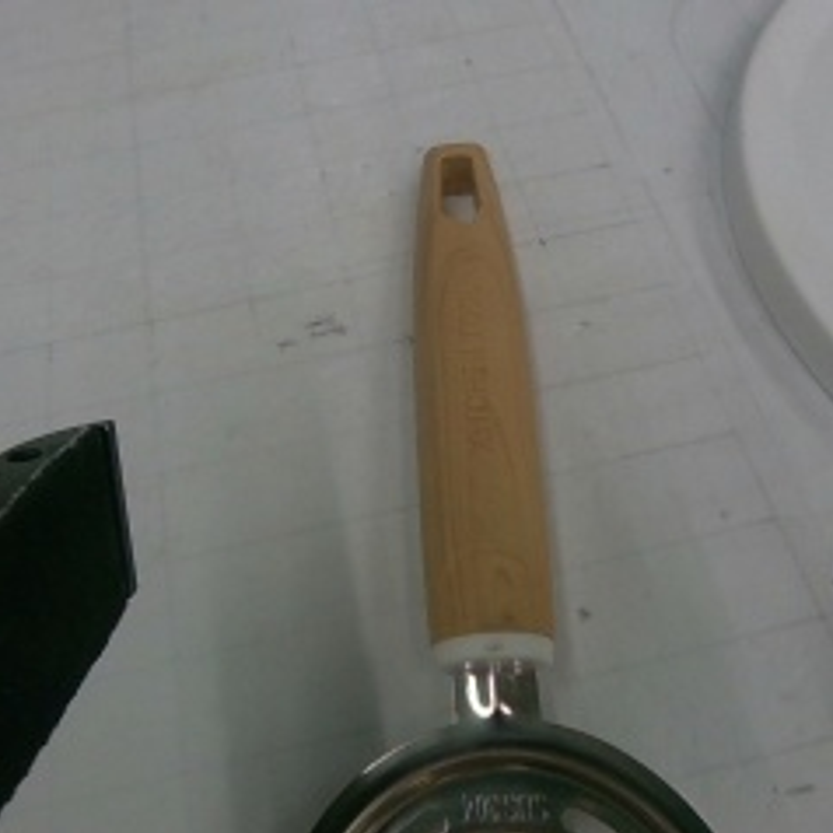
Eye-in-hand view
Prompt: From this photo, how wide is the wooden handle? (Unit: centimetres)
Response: 2.2 centimetres

